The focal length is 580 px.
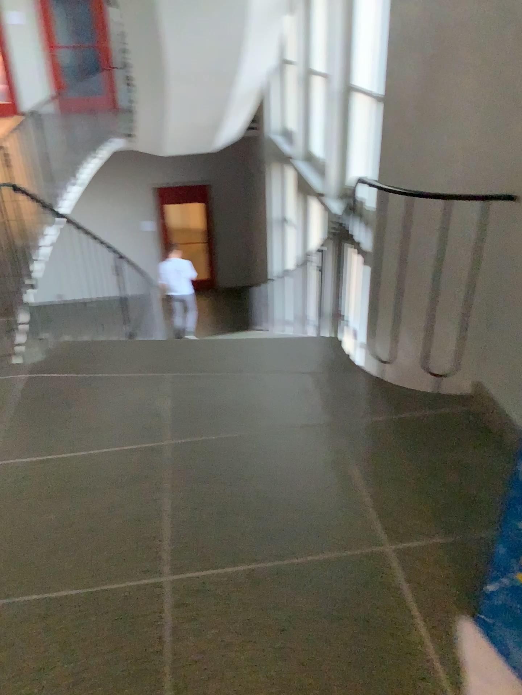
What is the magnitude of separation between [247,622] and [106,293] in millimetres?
2529

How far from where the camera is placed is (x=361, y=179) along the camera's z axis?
4.48m

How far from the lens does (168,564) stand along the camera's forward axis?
1.87 m

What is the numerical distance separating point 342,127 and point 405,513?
3647 millimetres

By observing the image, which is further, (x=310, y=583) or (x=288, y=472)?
(x=288, y=472)

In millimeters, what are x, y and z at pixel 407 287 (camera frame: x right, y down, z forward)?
(844, -298, 3299)

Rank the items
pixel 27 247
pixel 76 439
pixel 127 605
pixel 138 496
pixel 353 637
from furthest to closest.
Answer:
pixel 27 247
pixel 76 439
pixel 138 496
pixel 127 605
pixel 353 637

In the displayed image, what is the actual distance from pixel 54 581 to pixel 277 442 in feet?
3.23

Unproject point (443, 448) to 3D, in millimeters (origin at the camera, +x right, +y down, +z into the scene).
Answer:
(743, 438, 2344)

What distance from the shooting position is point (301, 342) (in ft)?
10.2

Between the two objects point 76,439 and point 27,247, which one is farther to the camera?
point 27,247

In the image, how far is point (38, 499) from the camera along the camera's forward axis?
84.6 inches

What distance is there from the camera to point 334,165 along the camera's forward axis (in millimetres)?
4992

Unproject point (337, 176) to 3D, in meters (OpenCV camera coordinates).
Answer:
(0.66, -1.40, 4.95)

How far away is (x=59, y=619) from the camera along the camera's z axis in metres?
1.72

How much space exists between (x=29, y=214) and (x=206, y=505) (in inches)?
126

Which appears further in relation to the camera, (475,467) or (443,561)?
(475,467)

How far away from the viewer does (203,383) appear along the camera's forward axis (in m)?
2.82

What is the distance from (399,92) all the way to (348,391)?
1614 mm

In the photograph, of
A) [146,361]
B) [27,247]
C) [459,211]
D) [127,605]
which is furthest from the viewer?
[27,247]

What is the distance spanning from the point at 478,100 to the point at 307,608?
2128 mm

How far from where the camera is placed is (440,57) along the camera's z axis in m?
2.72

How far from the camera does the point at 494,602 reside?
1.51 meters
